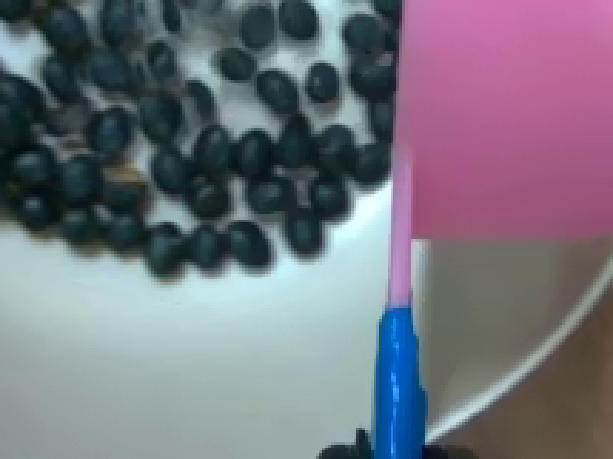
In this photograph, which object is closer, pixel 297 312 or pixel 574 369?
pixel 297 312

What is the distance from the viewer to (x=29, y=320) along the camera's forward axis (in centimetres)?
17.1

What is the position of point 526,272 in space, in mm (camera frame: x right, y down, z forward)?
(39, 7, 161)

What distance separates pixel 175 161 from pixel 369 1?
56 millimetres

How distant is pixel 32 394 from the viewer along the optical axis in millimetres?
151

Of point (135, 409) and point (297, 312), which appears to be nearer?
point (135, 409)

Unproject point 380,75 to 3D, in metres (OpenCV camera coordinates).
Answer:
(0.017, -0.034, 0.202)

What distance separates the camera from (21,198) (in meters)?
0.188

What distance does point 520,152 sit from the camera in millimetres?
91

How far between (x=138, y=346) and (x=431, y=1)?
4.24 inches

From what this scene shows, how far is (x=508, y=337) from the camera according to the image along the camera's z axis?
0.151m

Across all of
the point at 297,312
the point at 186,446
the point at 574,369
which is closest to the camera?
the point at 186,446

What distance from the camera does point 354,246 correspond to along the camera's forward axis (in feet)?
0.654

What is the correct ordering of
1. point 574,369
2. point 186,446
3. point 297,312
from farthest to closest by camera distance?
1. point 574,369
2. point 297,312
3. point 186,446

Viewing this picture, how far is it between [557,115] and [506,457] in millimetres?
183

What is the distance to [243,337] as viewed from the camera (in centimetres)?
18.0

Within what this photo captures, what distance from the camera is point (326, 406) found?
155 mm

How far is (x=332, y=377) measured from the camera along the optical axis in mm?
163

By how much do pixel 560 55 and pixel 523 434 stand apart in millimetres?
187

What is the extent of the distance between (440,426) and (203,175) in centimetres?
8.0

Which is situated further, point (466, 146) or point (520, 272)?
point (520, 272)

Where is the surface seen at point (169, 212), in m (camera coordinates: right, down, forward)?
(-0.028, -0.004, 0.197)

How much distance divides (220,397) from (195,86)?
2.73 inches
